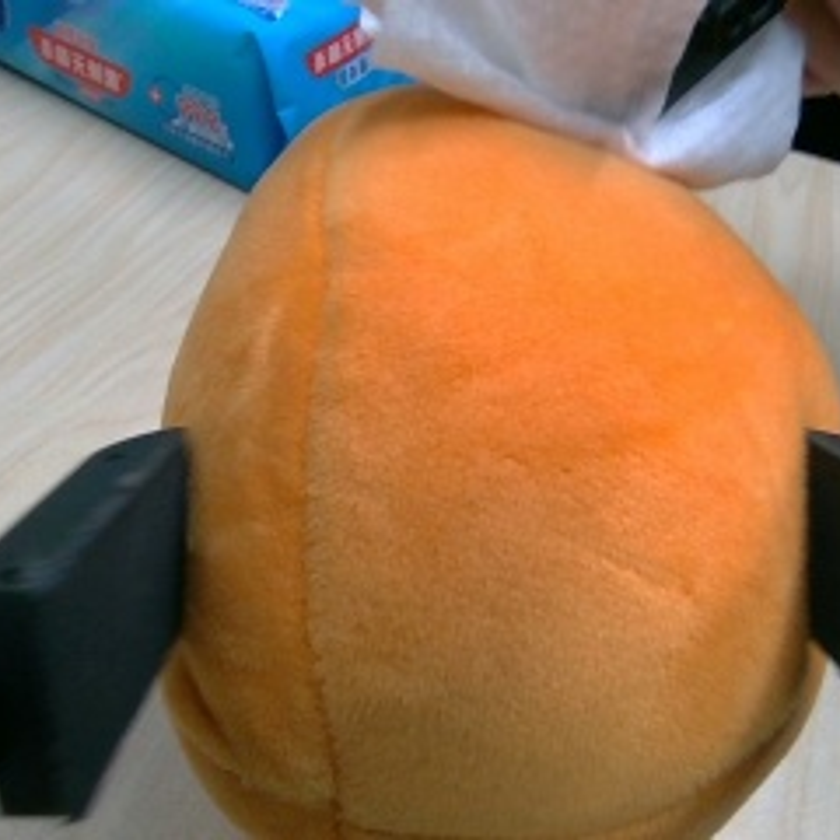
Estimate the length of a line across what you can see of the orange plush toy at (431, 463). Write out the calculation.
True size ≈ 6.9 cm
Endpoints: (194, 463), (803, 463)
Apparent size = 803 − 194 = 609 px
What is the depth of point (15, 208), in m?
0.273
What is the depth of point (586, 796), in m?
0.072
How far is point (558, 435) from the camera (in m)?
0.075
